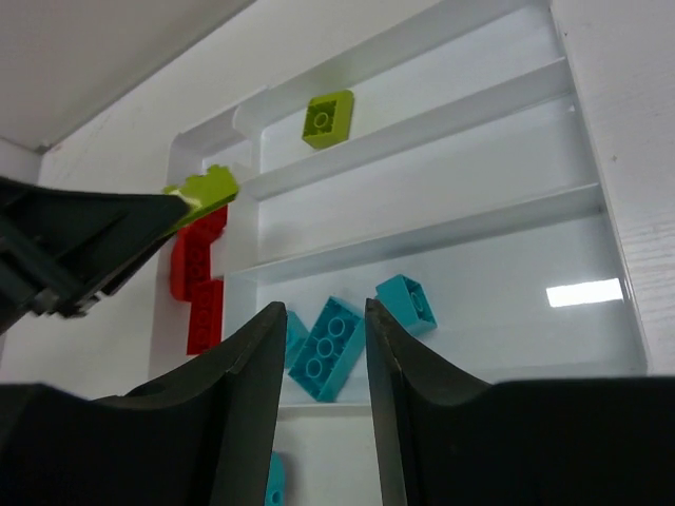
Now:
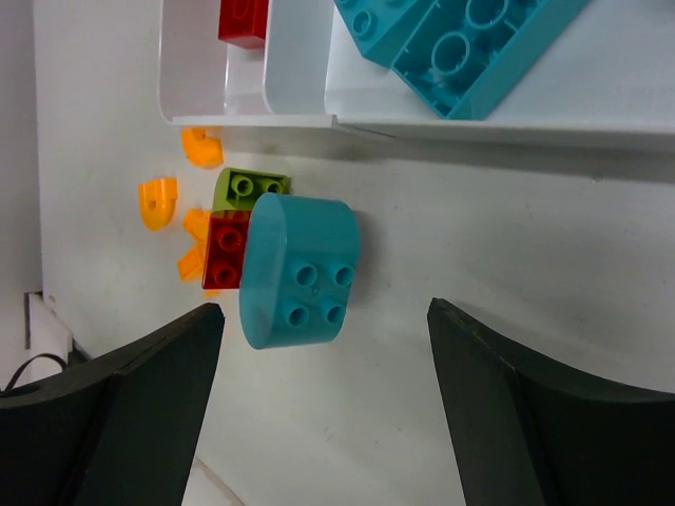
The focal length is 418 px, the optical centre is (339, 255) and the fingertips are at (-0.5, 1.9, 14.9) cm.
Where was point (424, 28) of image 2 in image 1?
[301, 356]
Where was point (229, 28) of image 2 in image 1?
[194, 349]
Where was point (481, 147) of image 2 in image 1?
[341, 407]
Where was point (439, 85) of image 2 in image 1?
[312, 379]
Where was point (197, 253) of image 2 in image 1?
out of view
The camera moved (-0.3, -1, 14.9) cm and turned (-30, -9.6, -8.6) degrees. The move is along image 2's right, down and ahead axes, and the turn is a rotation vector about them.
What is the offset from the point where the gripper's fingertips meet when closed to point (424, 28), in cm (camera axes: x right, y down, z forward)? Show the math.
Match in image 1: (301, 356)
Lens distortion: small
Without the rotation = (301, 356) rotated by (30, 9.6, 8.6) degrees = (375, 131)
Shift in y = 131 - 28 = 103 px
Pixels from centre = 131 - 255 = -124 px
Depth = (focal length * move down - pixels from centre * move ahead) / shift = (418 * (-1) - (-124) * 14.9) / 103 = (-418 - (-1847.6)) / 103 = 1429.6 / 103 = 13.9 cm
Right of the camera = (x - centre x) * depth / focal length = (424 - 339) * 13.9 / 418 = 2.8 cm
Down from the camera = (y - centre y) * depth / focal length = (28 - 255) * 13.9 / 418 = -7.5 cm
Offset = (right, down, depth) - fingertips = (2.8, -7.5, 13.9) - (-0.5, 1.9, 14.9) = (3.3, -9.4, -1.0) cm
Between the fingers? no
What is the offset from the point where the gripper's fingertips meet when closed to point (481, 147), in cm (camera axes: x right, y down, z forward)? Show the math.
Match in image 1: (341, 407)
Lens distortion: small
Without the rotation = (341, 407) rotated by (30, 9.6, 8.6) degrees = (406, 186)
Shift in x = 406 - 481 = -75 px
Pixels from centre = 406 - 339 = 67 px
Depth = (focal length * move right - pixels from centre * move ahead) / shift = (418 * (-0.3) - 67 * 14.9) / (-75) = (-125.4 - 998.3) / (-75) = -1123.7 / (-75) = 15.0 cm
Right of the camera = (x - centre x) * depth / focal length = (481 - 339) * 15.0 / 418 = 5.1 cm
Down from the camera = (y - centre y) * depth / focal length = (147 - 255) * 15.0 / 418 = -3.9 cm
Offset = (right, down, depth) - fingertips = (5.1, -3.9, 15.0) - (-0.5, 1.9, 14.9) = (5.6, -5.8, 0.1) cm
Between the fingers? no
